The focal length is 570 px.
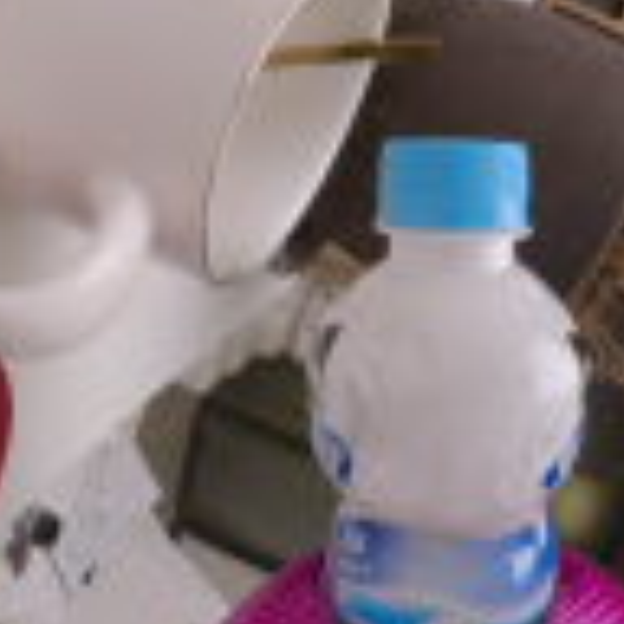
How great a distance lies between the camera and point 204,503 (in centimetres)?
366.5

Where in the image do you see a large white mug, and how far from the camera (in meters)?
(120, 74), 0.089 meters

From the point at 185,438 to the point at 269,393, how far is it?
73.9 cm

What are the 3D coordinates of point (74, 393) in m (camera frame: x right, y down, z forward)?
(-0.109, 0.035, 0.239)

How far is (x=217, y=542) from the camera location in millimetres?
3759

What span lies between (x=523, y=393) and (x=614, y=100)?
0.823 feet

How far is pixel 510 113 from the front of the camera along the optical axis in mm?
268

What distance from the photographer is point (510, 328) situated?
0.282ft

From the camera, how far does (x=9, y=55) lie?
9.1 centimetres

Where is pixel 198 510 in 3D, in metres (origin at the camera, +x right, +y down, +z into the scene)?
(-0.833, 1.330, 3.700)

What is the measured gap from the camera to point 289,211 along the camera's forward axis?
0.159 metres

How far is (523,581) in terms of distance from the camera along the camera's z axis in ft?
0.300

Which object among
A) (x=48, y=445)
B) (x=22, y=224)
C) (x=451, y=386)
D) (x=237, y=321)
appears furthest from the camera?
(x=237, y=321)

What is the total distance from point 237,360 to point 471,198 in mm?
2175

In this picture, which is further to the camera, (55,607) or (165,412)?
(165,412)

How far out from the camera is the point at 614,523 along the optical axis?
109.52 inches

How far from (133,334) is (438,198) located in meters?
0.224

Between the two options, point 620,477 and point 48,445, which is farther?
point 620,477

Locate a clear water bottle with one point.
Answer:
(438, 419)
